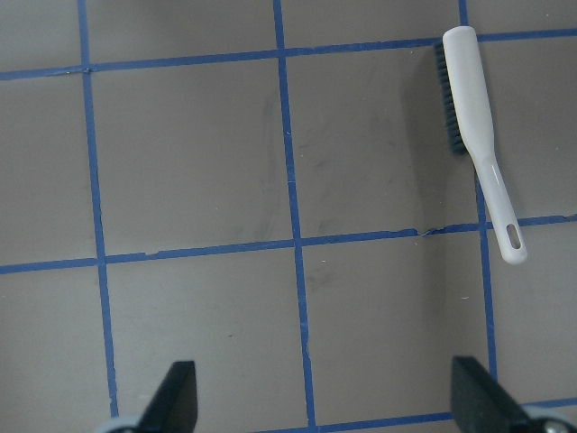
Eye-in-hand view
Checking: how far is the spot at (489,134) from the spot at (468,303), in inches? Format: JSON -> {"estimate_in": 8.4}
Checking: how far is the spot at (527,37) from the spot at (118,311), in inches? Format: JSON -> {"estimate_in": 24.8}
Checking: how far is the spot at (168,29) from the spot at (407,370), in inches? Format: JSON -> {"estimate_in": 20.8}
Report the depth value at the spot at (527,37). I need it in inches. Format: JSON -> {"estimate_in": 21.1}
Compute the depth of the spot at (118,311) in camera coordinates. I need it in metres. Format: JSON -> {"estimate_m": 0.523}
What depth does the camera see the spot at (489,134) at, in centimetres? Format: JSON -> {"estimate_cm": 48.2}
